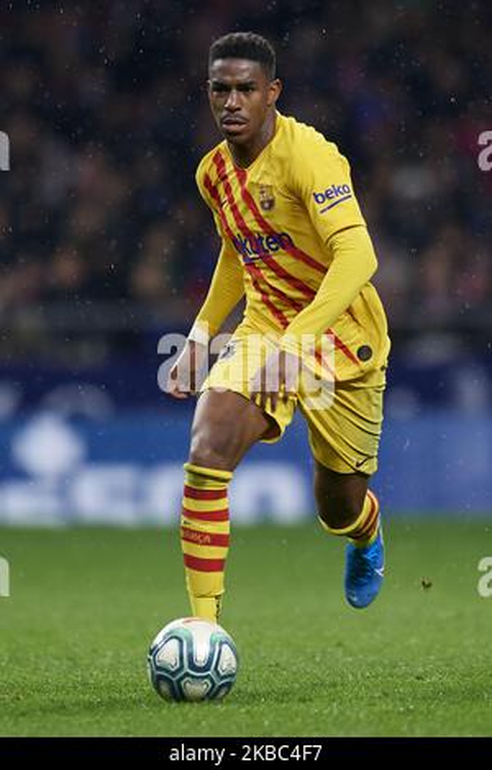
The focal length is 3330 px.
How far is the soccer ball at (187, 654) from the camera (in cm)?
1015.6
